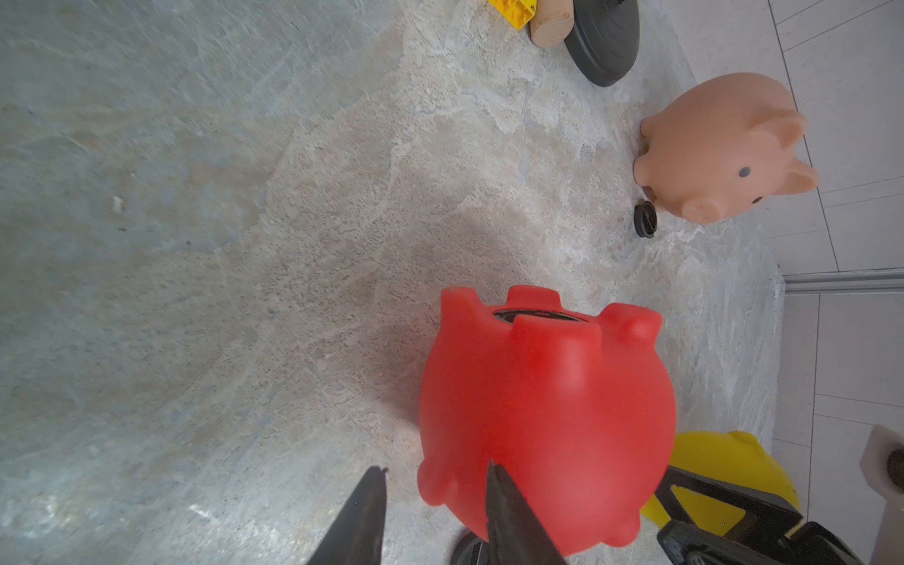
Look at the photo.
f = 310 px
Figure out whether the red piggy bank seen at <547, 393> lies left or right of the hand.
right

what in-plane offset gets the end effector aligned with the beige roll seen at <553, 18> in the wrist cam view
Measure in inches.
right by 3.1, then up by 5.9

would 6 inches of forward travel leave the gripper short of the beige roll seen at <553, 18>
Write 1 for yes and 0 for no.
1

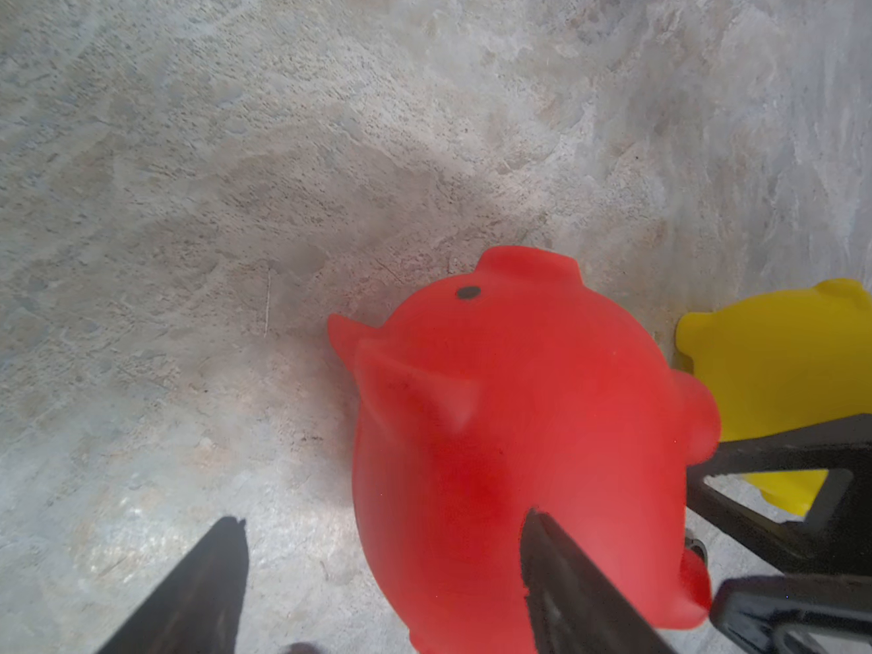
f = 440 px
Figure out whether the red piggy bank seen at <528, 404> lies left or right of the hand.
right

would 2 inches of forward travel leave the gripper short of the red piggy bank seen at <528, 404>
Write 1 for yes and 0 for no.
0

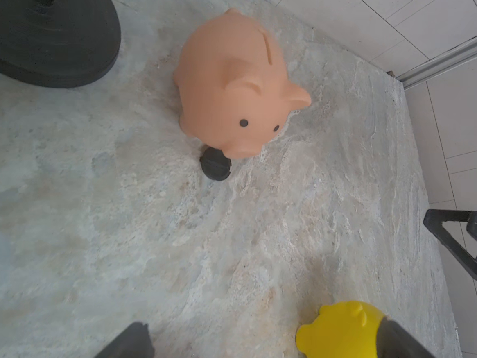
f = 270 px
Figure out whether the peach-pink piggy bank seen at <238, 93> lies left or right of the hand.
left

would 3 inches of forward travel leave the gripper short of the peach-pink piggy bank seen at <238, 93>
Write 1 for yes and 0 for no.
1

